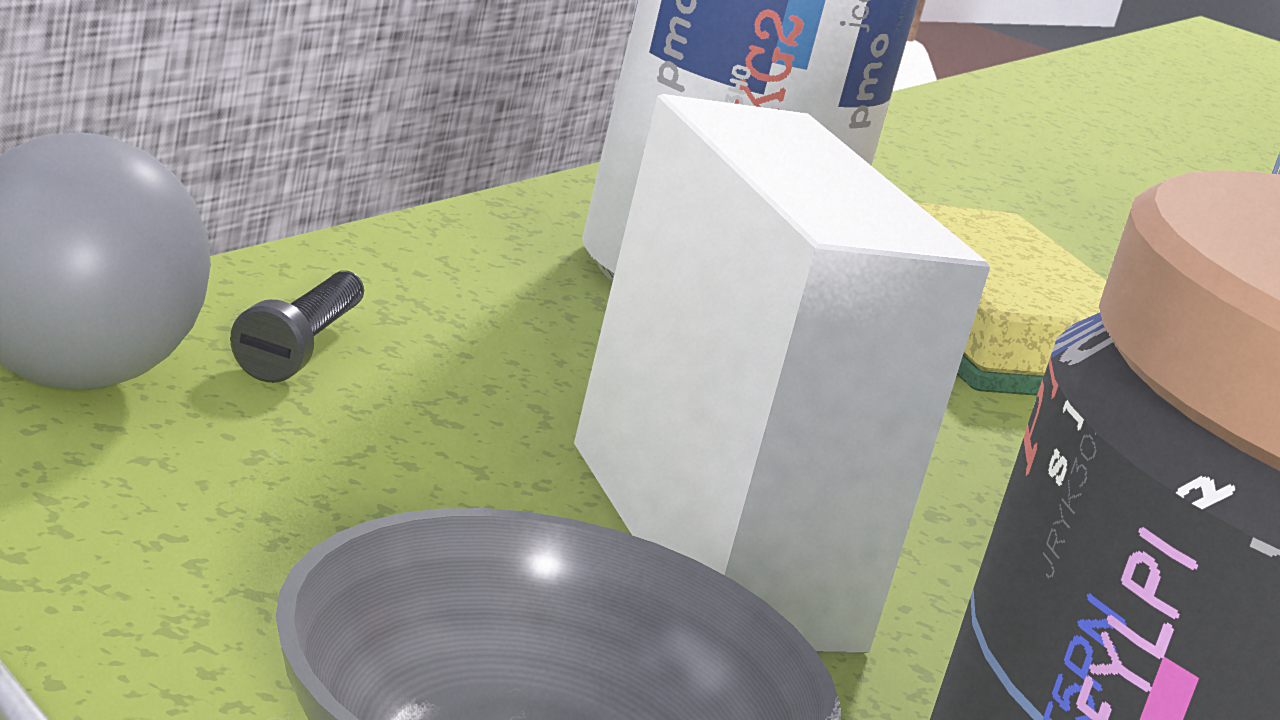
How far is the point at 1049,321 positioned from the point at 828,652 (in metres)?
0.193

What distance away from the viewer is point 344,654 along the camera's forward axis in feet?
1.166

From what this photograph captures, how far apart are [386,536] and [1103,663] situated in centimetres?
19.2

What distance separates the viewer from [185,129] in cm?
93.8

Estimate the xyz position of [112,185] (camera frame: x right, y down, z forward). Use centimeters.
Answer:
(-11.2, -3.7, 42.8)

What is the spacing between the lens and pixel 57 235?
1.381 ft

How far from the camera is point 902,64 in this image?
2.281 meters

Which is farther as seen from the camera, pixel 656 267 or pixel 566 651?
pixel 656 267

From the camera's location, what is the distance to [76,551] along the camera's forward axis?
0.391 meters

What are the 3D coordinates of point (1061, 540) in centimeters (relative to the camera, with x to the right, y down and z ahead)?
(4.3, 1.9, 20.8)

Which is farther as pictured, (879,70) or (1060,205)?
(1060,205)

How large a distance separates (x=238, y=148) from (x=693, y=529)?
0.608 m

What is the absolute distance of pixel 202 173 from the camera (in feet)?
3.152

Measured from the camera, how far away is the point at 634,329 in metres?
0.458

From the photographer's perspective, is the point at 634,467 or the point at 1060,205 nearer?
the point at 634,467

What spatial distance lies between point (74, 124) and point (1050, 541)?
0.734 meters

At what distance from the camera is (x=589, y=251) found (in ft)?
1.973

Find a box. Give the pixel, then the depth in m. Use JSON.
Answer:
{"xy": [776, 361], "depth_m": 0.390}
